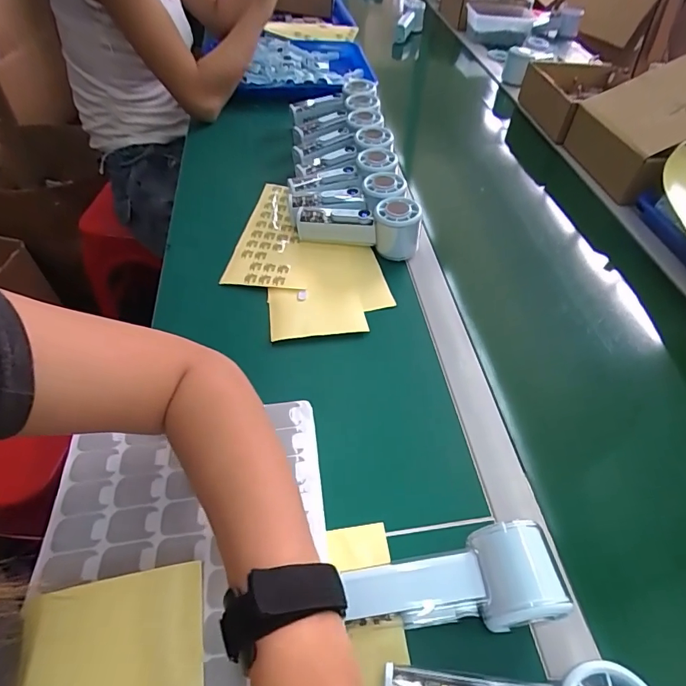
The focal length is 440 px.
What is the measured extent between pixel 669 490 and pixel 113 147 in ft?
4.980

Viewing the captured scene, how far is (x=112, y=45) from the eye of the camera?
0.709 meters

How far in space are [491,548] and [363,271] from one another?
341mm

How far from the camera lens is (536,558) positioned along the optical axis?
0.290 meters

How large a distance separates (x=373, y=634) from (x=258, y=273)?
38.7 centimetres

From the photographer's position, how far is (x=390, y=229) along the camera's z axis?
53.5 centimetres

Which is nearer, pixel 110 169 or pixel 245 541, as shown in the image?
pixel 245 541

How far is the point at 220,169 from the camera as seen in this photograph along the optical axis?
28.08 inches

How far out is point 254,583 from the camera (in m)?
0.210

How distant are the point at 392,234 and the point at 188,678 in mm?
460

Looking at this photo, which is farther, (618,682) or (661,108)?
(661,108)

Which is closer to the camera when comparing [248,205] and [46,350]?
[46,350]

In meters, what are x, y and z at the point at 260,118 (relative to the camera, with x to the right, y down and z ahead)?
(-0.144, -0.399, 0.802)

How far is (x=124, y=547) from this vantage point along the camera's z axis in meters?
0.322

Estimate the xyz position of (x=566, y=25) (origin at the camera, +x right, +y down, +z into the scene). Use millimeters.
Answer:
(627, -888, 1222)

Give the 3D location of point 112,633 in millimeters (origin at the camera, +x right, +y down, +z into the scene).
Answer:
(-138, 175, 272)

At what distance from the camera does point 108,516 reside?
1.105 feet

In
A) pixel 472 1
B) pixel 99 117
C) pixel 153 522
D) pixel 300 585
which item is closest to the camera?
pixel 300 585

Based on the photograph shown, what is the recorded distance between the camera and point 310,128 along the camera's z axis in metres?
0.702

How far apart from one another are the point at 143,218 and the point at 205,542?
80.4cm

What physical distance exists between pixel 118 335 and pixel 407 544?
0.259 meters

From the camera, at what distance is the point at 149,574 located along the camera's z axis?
0.953ft

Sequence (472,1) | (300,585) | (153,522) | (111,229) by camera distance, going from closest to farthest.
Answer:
(300,585) → (153,522) → (111,229) → (472,1)
